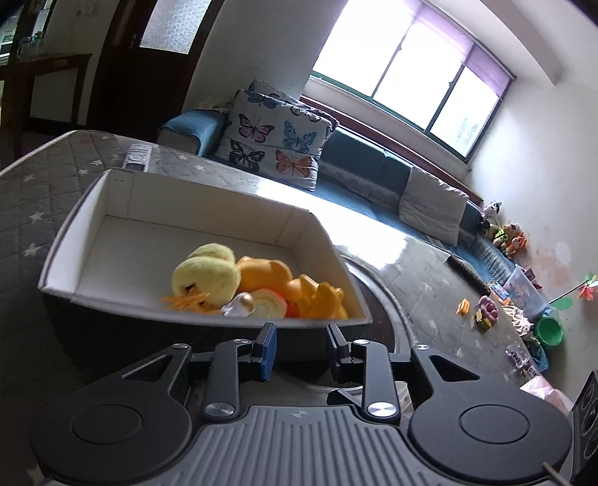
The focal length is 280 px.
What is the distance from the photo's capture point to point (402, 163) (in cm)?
189.6

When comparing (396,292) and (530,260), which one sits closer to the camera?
(396,292)

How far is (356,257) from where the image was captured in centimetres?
48.5

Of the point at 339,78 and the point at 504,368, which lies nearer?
the point at 504,368

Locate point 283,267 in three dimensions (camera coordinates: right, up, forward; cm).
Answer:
(-1.9, -0.5, 28.5)

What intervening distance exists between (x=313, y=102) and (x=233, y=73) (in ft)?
2.463

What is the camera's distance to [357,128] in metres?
2.035

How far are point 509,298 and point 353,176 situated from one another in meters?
1.459

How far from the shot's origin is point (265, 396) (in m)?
0.224

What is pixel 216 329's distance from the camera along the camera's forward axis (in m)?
0.183

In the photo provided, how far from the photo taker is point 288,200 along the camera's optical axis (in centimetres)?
55.0

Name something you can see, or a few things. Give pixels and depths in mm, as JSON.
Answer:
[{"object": "box", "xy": [201, 322], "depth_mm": 174}, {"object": "small orange scrap", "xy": [463, 306], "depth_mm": 511}, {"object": "quilted cover", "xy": [429, 283], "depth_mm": 537}]

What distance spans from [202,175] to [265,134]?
1.134 m

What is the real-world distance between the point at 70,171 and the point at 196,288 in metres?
0.363

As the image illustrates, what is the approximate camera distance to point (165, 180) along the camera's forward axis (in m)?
0.284

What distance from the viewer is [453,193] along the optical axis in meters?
1.931

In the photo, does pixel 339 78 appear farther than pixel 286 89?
Yes

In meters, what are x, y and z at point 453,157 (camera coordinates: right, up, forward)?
(1.653, 1.148, 2.534)
